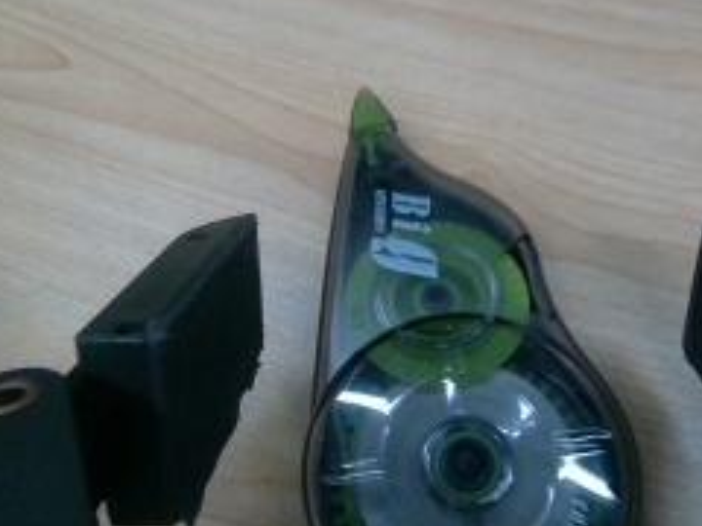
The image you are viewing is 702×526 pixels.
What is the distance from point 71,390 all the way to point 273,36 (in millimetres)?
118

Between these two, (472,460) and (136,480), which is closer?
(136,480)

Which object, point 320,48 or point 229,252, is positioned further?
point 320,48

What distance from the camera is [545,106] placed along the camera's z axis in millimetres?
143

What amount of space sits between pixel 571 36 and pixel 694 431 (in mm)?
100

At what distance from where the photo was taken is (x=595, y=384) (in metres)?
0.095

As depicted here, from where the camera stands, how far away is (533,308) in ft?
0.338

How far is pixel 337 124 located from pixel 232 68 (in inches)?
1.28

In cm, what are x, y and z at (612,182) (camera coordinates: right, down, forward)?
(5.6, -1.7, 13.1)

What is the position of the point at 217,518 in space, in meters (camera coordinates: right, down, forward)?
(-0.021, 0.041, 0.106)

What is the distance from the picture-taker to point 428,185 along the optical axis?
118 mm

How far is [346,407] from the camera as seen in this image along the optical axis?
9.9 cm

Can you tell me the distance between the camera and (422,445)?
9.4 cm

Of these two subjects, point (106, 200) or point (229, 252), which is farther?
point (106, 200)

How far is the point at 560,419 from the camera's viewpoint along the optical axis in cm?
9.3

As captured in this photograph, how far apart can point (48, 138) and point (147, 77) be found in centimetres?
2.7

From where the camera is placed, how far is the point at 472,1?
0.537 ft
